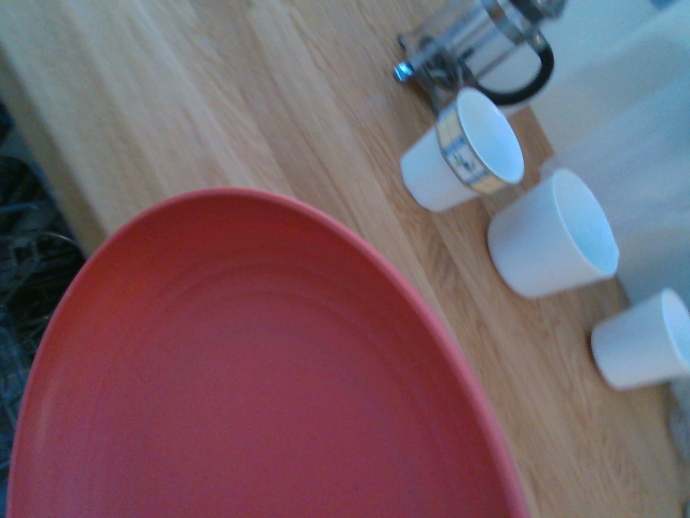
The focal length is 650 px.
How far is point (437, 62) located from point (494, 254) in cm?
18.6

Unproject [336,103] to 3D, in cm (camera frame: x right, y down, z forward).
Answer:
(-0.8, -12.3, 53.6)

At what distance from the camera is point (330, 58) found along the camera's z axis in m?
0.556

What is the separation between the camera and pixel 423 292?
0.516m

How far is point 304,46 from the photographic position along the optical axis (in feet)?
1.768

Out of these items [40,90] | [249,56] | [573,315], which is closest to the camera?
[40,90]

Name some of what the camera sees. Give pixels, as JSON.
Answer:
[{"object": "plate", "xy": [249, 378]}, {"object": "patterned band", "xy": [463, 151]}]

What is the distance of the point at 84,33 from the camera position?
0.390m

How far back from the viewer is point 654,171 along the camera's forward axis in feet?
2.519

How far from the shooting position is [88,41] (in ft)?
1.279

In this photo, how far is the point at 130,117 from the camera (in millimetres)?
388

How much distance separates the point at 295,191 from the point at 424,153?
0.132 metres

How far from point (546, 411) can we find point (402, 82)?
327 mm

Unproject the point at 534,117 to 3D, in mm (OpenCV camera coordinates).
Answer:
(246, -178, 862)

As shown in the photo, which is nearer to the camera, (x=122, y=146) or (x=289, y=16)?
(x=122, y=146)

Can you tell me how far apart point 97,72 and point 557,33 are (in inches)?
25.04

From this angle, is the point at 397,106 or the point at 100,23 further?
the point at 397,106

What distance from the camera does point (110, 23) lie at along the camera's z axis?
1.337 ft
